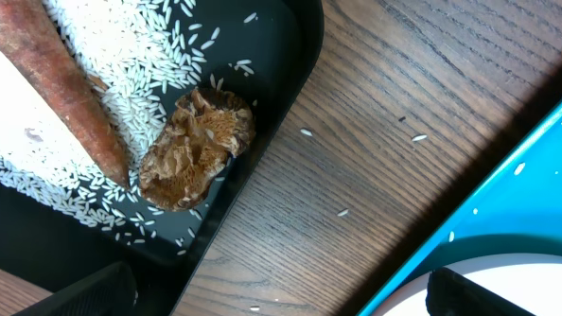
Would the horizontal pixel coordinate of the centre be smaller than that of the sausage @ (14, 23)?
no
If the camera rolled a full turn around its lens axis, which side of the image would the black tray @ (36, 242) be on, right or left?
left
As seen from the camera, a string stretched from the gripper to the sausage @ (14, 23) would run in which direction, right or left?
left
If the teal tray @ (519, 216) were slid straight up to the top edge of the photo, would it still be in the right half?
yes
